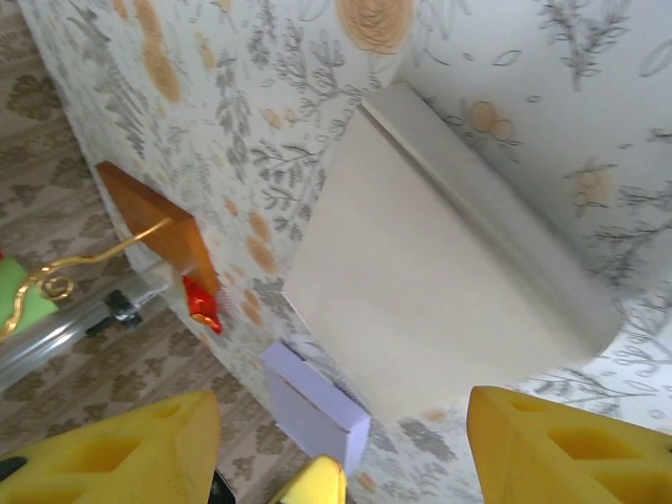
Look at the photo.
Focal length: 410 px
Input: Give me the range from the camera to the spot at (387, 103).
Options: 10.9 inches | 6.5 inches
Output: 6.5 inches
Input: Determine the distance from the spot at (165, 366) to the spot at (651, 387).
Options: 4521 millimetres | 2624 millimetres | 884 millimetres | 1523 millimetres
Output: 884 millimetres
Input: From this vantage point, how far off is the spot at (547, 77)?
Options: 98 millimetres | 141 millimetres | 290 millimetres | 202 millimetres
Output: 141 millimetres
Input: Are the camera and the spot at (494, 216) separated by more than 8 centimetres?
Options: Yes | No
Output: Yes
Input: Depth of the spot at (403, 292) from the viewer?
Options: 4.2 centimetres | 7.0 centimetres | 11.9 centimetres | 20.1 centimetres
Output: 20.1 centimetres
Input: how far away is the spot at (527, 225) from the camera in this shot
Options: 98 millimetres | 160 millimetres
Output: 160 millimetres
